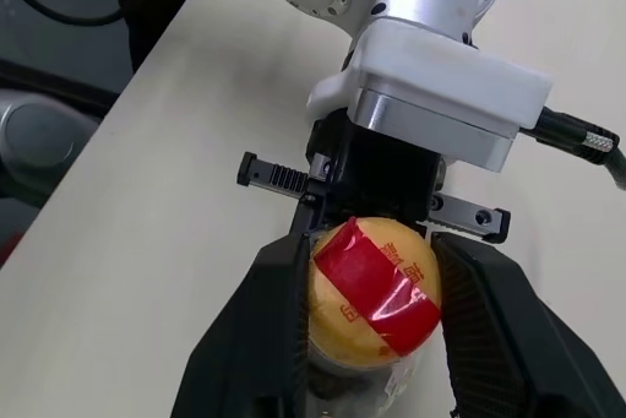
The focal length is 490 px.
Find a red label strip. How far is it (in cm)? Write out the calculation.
Position in the image: (397, 310)
Endpoints: (332, 239), (425, 339)
Size in pixels = √((425 − 332)² + (339 − 239)²) = 137 px
Real size ≈ 2.4 cm
Distance from the camera = focal length × real size / size in pixels = 490 × 2.4 / 137 = 8.6 cm
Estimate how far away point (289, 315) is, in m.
0.07
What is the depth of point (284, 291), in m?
0.07
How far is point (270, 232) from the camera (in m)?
0.28
